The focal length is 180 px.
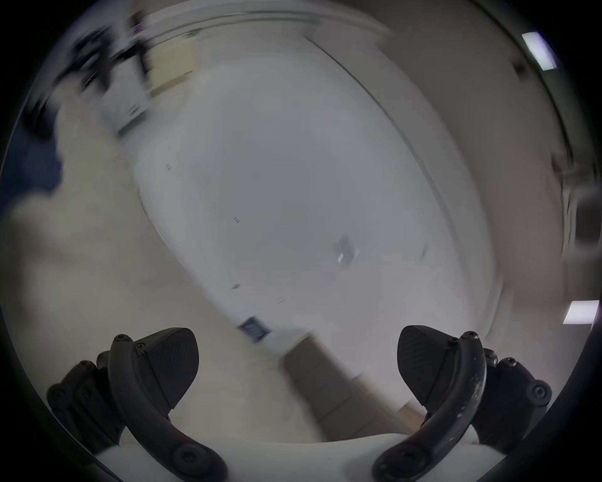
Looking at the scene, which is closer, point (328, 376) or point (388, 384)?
point (328, 376)

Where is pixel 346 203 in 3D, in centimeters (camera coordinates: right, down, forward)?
(37.4, -31.7, 142.2)

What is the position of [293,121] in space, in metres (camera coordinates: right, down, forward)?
(-0.064, -1.035, 1.317)

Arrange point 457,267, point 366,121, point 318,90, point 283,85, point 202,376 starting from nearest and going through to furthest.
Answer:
point 202,376 < point 283,85 < point 318,90 < point 366,121 < point 457,267

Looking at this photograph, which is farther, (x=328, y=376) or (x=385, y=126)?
(x=385, y=126)

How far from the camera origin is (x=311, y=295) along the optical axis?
1277mm

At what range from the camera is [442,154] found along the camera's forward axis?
5.362ft

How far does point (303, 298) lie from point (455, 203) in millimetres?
2363

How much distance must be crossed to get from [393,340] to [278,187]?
6.042ft

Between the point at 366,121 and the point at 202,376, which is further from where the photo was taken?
the point at 366,121

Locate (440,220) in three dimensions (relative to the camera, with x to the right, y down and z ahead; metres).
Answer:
(1.867, -0.283, 1.914)

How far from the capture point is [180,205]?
1.012 m

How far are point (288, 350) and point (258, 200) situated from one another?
1089mm

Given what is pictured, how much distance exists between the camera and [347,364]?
1348 millimetres

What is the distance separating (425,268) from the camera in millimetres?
1736

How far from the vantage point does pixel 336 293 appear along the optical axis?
134.3 centimetres

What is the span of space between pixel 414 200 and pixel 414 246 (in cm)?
52.4

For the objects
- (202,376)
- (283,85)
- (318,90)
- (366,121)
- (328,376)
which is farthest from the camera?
(366,121)

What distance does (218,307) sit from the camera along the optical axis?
3.444ft

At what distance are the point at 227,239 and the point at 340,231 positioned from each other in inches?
33.43

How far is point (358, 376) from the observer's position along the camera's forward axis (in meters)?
1.378

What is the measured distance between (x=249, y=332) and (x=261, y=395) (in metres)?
0.648

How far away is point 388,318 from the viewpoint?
4.959ft
